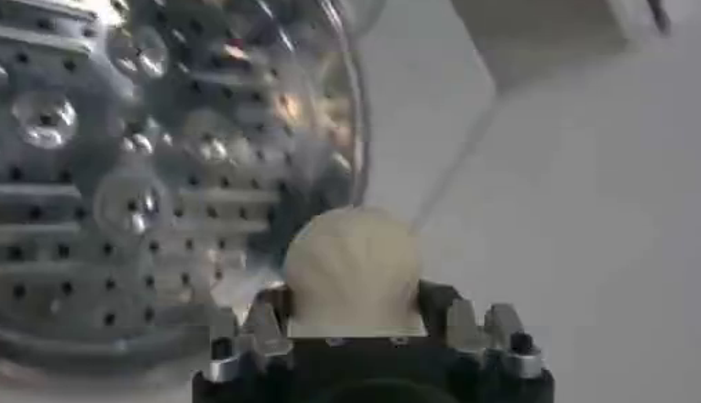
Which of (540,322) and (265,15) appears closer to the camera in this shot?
(265,15)

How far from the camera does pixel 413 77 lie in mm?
667

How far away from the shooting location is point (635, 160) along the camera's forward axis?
0.510 meters

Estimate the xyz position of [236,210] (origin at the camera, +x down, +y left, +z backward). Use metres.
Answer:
(0.007, 0.085, -0.333)

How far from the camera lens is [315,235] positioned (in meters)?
0.202

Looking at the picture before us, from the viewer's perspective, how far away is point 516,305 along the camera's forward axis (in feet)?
1.510

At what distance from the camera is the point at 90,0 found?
27.5 cm

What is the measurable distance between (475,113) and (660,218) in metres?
0.360

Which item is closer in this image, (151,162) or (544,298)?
(151,162)

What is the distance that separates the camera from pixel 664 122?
0.525 metres

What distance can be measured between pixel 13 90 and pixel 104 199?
0.263 feet

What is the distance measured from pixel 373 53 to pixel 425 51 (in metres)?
0.107

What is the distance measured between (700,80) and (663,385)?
1.295ft

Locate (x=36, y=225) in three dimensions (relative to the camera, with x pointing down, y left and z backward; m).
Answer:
(0.014, 0.188, -0.260)

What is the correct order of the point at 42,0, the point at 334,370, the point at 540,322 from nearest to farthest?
the point at 334,370
the point at 42,0
the point at 540,322

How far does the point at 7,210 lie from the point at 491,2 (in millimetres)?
1192

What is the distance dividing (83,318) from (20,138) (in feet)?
0.377

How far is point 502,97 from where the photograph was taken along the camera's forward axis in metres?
0.783

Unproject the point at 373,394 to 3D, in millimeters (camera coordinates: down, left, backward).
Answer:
(47, -5, -111)

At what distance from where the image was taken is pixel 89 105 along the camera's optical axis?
0.901 feet

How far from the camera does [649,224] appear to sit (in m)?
0.441

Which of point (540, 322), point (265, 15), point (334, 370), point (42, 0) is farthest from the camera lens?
point (540, 322)

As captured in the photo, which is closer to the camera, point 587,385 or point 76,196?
point 76,196
